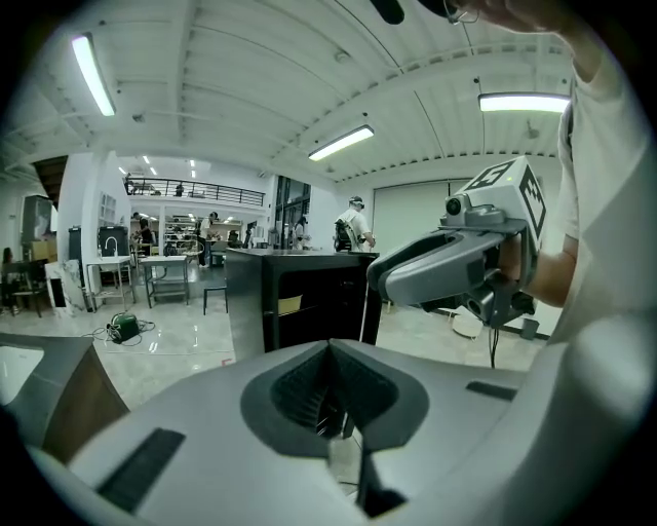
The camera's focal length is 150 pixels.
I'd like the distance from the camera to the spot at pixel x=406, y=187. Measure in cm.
Roughly 302 centimetres from the viewpoint.
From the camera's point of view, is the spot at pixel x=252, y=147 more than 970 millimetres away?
yes
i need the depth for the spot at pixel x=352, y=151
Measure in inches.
It's about 101 inches away.
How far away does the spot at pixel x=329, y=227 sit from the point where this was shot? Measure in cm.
Estimated at 447 centimetres.
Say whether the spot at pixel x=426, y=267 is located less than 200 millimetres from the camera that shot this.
yes
